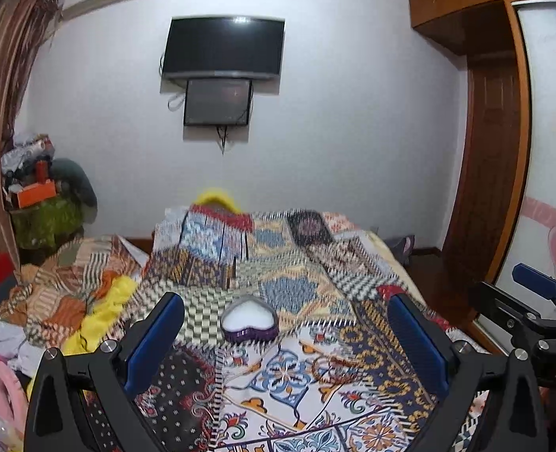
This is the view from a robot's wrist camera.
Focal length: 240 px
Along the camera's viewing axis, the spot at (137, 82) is 1.172 m out.
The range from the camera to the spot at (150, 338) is 0.077 m.
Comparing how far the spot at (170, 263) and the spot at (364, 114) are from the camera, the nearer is the spot at (170, 263).
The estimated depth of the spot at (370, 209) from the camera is 1.792 m.
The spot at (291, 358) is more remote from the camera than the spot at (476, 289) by 0.198 m.
